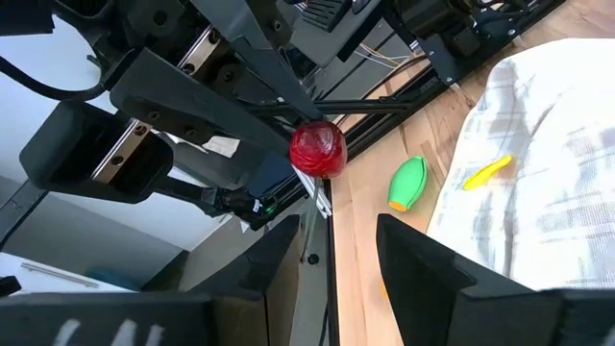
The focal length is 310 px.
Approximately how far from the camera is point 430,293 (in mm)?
67

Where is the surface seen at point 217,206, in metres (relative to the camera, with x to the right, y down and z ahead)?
(-0.231, 0.080, 0.760)

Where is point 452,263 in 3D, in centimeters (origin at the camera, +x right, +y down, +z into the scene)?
(3.1, 2.0, 6.9)

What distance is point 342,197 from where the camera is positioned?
0.633m

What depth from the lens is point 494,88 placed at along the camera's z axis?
0.423 m

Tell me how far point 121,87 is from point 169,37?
3.6 centimetres

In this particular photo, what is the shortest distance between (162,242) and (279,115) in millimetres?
3732

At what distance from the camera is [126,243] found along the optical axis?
11.863 ft

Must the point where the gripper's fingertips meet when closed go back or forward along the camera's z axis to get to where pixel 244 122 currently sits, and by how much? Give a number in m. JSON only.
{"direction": "forward", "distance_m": 0.026}

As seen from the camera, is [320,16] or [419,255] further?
[320,16]

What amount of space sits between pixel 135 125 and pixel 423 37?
46.9cm

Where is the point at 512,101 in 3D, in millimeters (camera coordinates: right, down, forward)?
(257, -92, 397)

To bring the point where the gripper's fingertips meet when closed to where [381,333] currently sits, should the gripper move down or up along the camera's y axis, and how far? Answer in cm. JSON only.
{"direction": "down", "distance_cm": 19.4}

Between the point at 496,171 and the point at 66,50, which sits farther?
the point at 66,50

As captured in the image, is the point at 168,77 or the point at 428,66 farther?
the point at 428,66

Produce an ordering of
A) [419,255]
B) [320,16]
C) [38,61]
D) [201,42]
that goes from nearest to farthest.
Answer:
[419,255], [201,42], [320,16], [38,61]

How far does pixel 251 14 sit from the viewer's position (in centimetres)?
13.5

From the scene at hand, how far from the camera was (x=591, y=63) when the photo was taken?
342mm

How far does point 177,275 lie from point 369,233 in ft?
13.478

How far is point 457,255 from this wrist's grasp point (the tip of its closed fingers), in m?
0.043

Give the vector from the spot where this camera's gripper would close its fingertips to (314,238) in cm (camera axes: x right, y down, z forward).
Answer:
(0.4, 42.9, 202.5)

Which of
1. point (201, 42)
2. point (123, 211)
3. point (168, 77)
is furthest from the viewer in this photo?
point (123, 211)

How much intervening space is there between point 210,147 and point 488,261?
5.459 ft

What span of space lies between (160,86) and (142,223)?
393.1 centimetres

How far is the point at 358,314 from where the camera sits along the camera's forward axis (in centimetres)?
45.4

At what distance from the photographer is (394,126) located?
613 mm

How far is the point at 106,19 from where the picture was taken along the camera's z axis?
14.5cm
